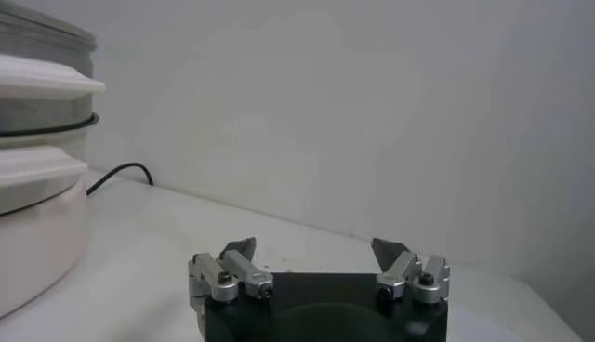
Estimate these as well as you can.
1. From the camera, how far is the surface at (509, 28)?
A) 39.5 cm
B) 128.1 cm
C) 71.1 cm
A
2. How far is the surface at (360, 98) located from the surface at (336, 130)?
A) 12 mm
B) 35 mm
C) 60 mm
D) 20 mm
C
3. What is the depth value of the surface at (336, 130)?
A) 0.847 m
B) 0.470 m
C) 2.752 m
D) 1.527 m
B
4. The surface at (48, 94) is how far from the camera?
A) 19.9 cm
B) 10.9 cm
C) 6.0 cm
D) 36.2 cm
A
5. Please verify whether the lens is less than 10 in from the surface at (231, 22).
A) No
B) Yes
A
